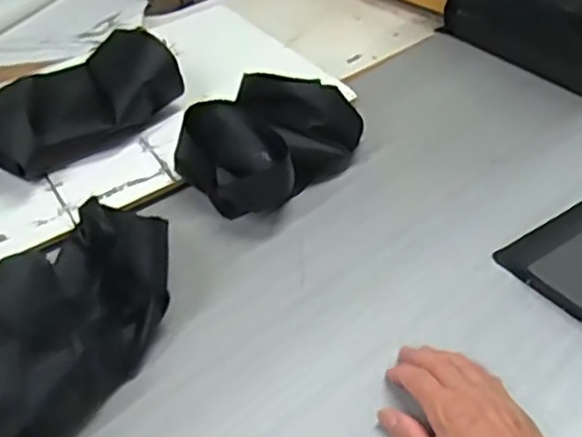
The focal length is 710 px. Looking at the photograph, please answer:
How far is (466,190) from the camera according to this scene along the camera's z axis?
0.70m

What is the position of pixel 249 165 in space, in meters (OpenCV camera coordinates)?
(-0.040, -0.051, 0.678)

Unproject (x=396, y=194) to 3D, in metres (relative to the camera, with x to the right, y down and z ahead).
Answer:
(0.105, -0.024, 0.710)

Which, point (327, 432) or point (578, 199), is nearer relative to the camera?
point (327, 432)

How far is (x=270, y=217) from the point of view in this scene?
71.4cm

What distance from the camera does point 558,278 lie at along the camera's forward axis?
0.60 m

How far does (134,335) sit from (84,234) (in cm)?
12.4

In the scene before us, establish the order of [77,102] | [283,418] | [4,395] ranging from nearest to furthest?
[4,395] → [283,418] → [77,102]

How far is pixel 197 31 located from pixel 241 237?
38.0 cm

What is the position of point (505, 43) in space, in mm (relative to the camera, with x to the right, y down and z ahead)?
(258, -210, 861)

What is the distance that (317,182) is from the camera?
73.9cm

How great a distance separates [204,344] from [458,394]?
220mm

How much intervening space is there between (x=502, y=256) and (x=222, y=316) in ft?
0.83

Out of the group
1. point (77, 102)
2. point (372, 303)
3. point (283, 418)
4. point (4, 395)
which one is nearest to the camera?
point (4, 395)

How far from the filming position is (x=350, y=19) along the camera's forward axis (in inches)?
40.37

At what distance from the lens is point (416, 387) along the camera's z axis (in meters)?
0.51

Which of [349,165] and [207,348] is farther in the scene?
[349,165]

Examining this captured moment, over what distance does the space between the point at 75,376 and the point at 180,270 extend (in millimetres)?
175

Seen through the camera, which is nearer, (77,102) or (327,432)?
(327,432)

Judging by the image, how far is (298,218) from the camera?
2.324 ft

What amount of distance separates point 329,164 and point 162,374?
0.29 metres

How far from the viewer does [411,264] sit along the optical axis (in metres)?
0.65

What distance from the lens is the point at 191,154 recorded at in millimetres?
697
